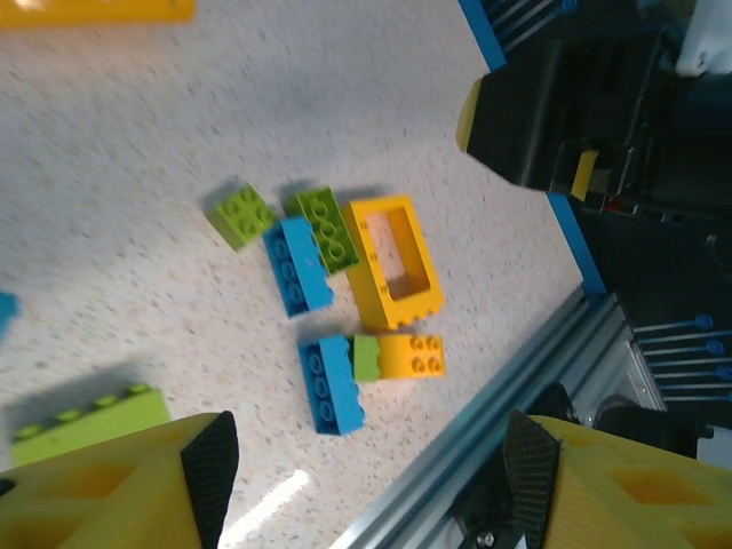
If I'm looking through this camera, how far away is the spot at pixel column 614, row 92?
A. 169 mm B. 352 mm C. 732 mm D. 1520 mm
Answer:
A. 169 mm
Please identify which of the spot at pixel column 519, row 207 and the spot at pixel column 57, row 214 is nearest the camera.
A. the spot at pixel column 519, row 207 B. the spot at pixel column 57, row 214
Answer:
B. the spot at pixel column 57, row 214
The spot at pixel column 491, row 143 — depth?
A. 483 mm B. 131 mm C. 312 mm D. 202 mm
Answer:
D. 202 mm
